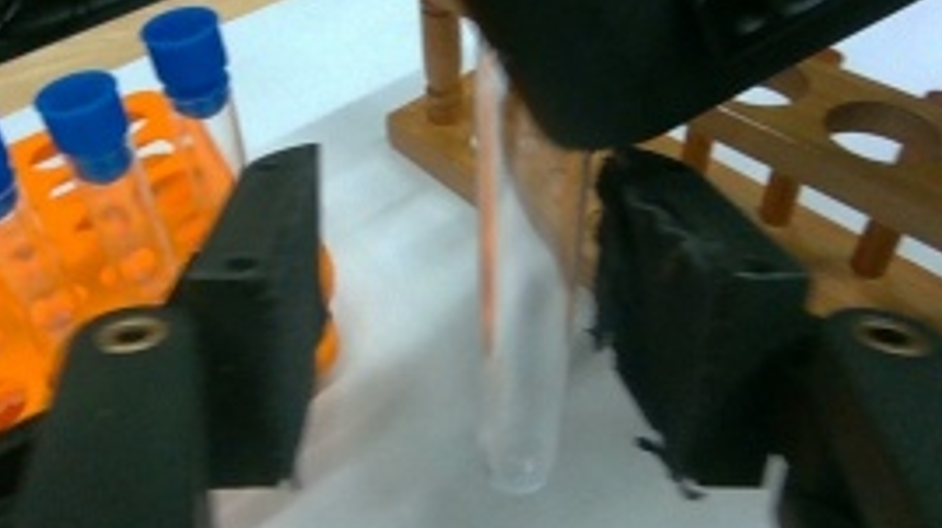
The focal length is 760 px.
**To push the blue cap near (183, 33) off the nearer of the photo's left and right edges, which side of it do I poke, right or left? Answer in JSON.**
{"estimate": "right"}

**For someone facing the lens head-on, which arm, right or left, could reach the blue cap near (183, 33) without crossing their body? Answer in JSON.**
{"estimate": "right"}

